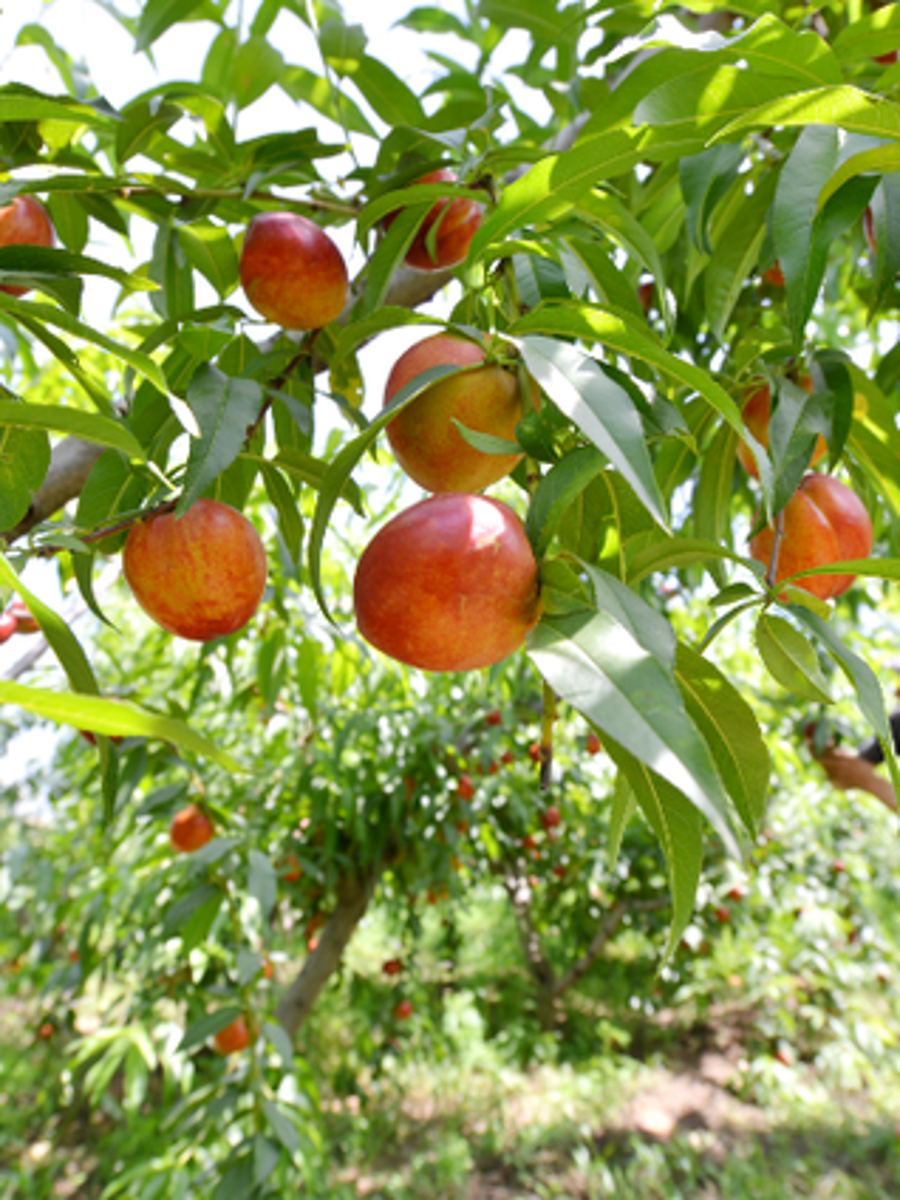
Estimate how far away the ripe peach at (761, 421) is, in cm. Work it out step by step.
Opposite edges: (793, 371), (814, 468)
Actual span ≈ 7.8 cm
Span in the image = √((814 - 793)² + (468 - 371)²) = 99 px
Focal length ≈ 880 px
Distance = focal length × actual span / span in the image = 880 × 7.8 / 99 = 69.3 cm
